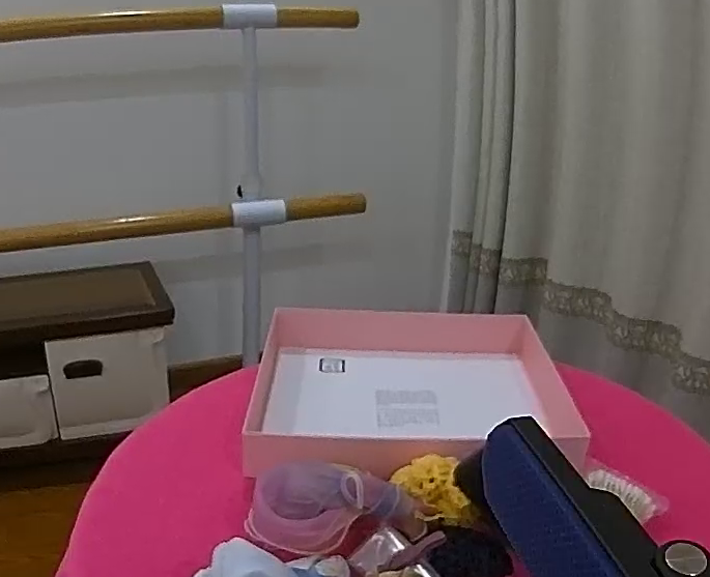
Operator: Which is the more distant of the surface at column 293, row 239 and the surface at column 598, row 289? Answer in a sentence.
Robot: The surface at column 293, row 239, it's more distant.
Operator: Which is the more distant of the surface at column 448, row 401 and the surface at column 175, row 257? Answer in a sentence.
Robot: The surface at column 175, row 257, it's more distant.
Operator: Which is the more distant of the surface at column 614, row 415 and the surface at column 17, row 386? Answer in a sentence.
Robot: The surface at column 17, row 386, it's more distant.
Operator: Checking: how far is the surface at column 662, row 293 from my camera right now? Answer in a sentence.
Robot: It's 1.47 m away.
